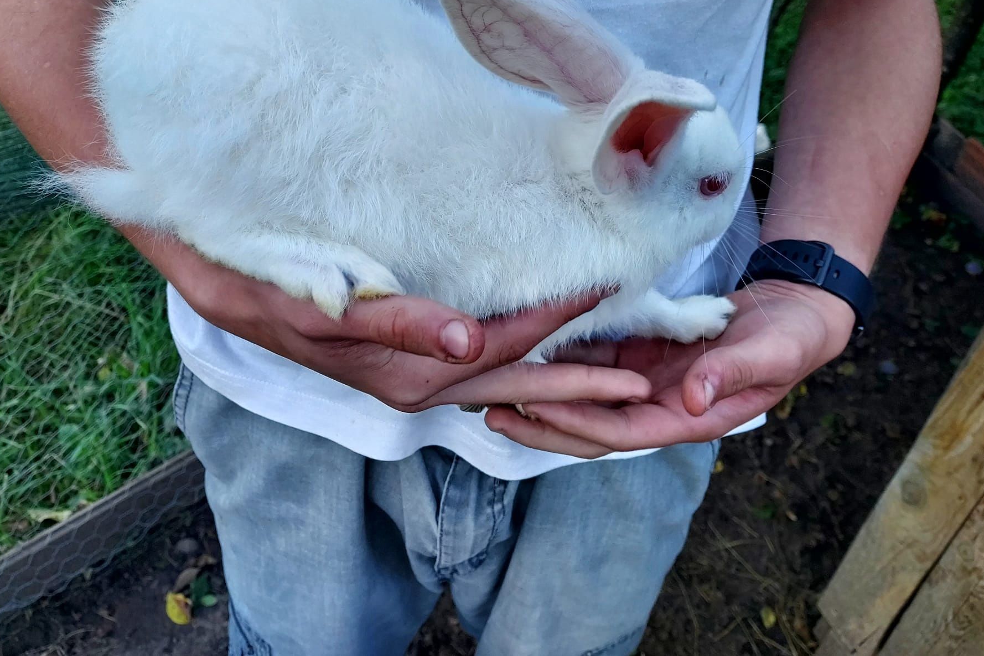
Which is closest to the camera between the black wristwatch and the white rabbit? Answer in a sentence.
=> Pretty sure it's the white rabbit.
